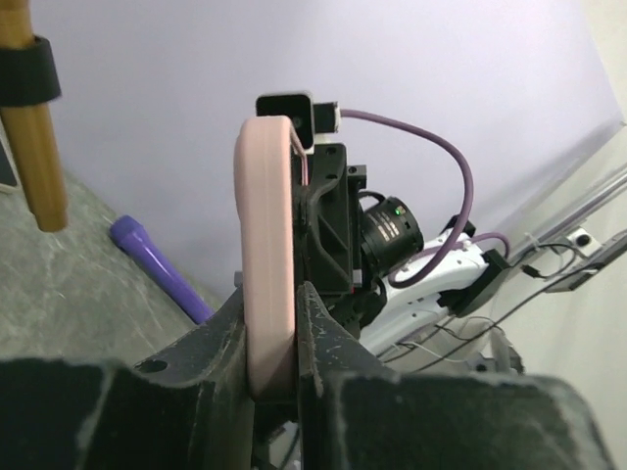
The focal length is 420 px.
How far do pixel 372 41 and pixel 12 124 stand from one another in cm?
59.5

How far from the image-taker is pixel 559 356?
1297 mm

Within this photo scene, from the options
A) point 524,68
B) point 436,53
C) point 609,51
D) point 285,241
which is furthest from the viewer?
point 609,51

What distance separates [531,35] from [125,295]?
32.96 inches

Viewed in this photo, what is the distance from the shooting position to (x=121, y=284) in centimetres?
61.3

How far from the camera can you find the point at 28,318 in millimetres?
443

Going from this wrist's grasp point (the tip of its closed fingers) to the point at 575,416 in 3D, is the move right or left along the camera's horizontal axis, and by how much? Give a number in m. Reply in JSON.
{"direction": "right", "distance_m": 0.032}

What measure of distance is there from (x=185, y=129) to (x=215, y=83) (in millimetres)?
95

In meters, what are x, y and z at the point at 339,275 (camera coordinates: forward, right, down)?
(0.230, 0.014, 0.022)

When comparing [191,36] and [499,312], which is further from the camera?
[499,312]

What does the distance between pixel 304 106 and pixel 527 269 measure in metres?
0.63

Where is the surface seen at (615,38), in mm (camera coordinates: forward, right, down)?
(867, 606, -394)

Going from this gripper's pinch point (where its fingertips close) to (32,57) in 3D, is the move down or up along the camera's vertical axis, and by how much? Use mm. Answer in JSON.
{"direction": "up", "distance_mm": 139}

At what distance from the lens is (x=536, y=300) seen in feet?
3.87

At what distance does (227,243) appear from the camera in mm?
831

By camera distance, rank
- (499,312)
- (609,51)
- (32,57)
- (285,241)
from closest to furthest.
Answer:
(285,241) < (32,57) < (609,51) < (499,312)

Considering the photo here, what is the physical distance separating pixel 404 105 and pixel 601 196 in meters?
0.43

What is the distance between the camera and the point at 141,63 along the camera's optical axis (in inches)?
26.92

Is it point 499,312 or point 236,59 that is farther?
point 499,312

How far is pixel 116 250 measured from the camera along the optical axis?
25.91 inches

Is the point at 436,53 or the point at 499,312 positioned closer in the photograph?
the point at 436,53

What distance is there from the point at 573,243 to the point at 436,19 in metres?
0.51

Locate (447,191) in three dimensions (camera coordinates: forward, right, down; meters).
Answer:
(0.884, 0.275, -0.090)

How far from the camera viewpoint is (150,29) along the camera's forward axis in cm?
66.7

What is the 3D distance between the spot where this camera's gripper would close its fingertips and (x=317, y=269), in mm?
72

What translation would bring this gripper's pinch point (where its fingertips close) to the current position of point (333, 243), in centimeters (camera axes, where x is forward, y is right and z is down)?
(9.5, 2.3, -1.4)

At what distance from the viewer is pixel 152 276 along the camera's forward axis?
682 mm
